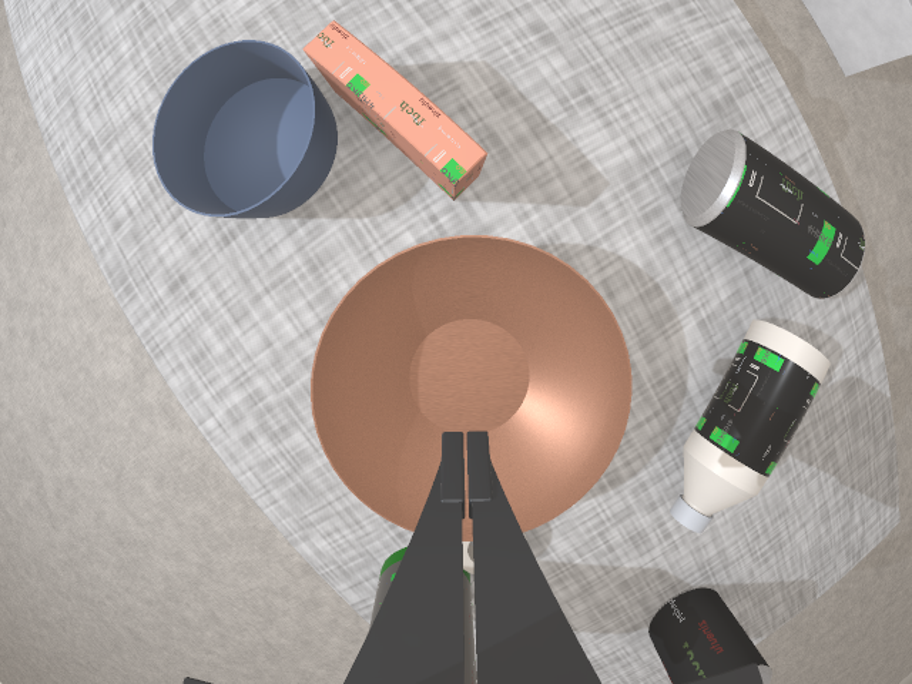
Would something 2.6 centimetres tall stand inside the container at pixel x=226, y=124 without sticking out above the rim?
Yes.

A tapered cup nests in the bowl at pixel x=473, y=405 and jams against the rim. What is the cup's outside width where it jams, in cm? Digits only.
17.0

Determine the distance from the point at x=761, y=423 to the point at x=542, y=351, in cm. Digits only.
14.6

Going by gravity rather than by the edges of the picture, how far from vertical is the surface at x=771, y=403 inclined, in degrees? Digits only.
60

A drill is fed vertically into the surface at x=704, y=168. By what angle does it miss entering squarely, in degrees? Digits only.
90

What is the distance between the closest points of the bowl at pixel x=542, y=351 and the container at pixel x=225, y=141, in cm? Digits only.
6.1

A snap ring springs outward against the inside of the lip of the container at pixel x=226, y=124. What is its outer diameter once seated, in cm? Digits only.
9.6

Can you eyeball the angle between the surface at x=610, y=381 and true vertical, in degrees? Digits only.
37

